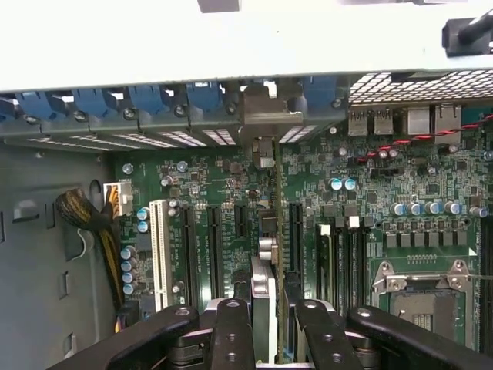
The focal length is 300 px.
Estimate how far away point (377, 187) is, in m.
0.226
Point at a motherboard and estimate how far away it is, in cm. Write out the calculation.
Position in the image: (382, 229)
Opposite edges: (122, 233), (487, 237)
Span in the image = √((487 - 122)² + (237 - 233)²) = 365 px
True span ≈ 27.6 cm
Depth = focal length × true span / span in the image = 300 × 27.6 / 365 = 22.7 cm
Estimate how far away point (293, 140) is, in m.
0.206
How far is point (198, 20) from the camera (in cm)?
7.6
